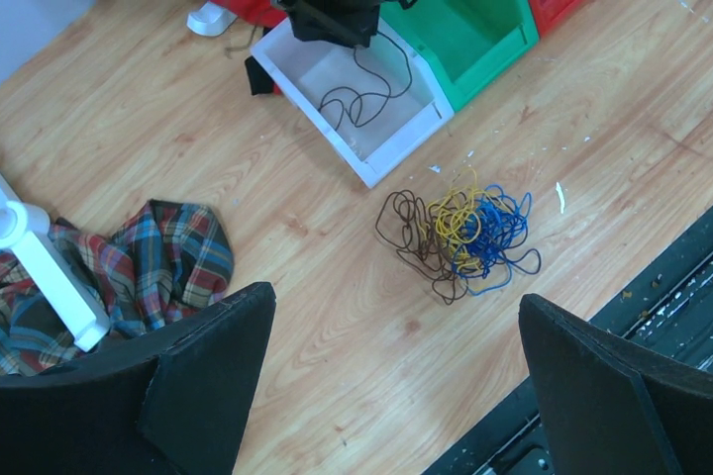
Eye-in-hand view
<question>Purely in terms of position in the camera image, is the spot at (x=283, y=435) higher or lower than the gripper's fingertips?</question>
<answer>lower</answer>
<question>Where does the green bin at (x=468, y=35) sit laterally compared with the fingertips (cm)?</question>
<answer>8cm right</answer>
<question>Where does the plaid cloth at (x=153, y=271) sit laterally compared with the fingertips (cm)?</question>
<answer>25cm left</answer>
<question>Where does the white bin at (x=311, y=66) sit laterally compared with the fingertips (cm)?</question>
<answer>11cm left</answer>
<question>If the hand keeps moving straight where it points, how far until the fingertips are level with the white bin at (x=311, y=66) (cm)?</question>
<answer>around 40cm</answer>
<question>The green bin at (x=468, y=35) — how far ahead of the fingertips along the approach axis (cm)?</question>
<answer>around 42cm</answer>
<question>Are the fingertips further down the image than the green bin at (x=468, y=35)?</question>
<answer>yes</answer>
